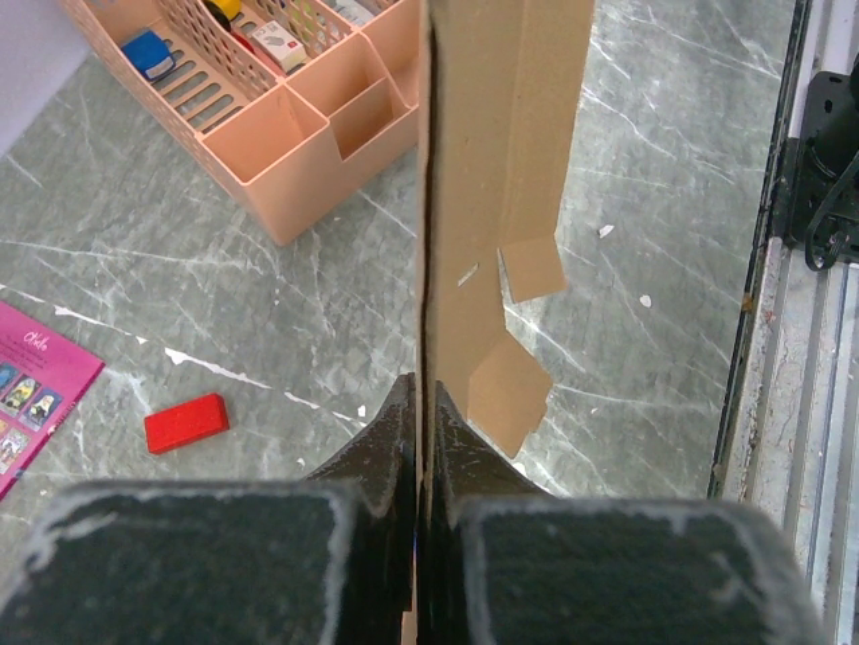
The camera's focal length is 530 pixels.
Prompt: Would you mind estimating how wide the red block at pixel (195, 419) is?
Response: Around 29 mm across.

Prompt: How long is the red block at pixel (195, 419), as best you can tell?
Response: My estimate is 61 mm.

Prompt: From the camera, how far is the peach organizer at pixel (305, 121)?
Response: Around 431 mm.

